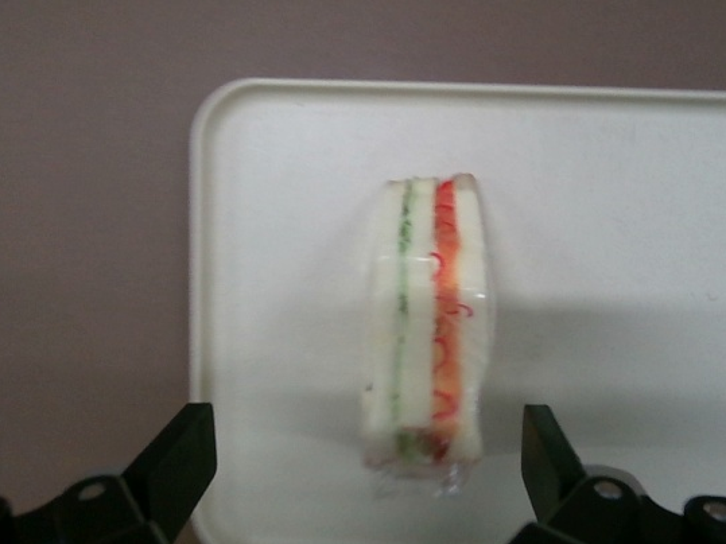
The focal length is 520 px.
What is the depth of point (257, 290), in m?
0.286
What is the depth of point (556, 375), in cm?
28.6
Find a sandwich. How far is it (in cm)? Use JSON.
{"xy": [427, 317], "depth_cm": 21.1}
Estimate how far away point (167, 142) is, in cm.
28.6
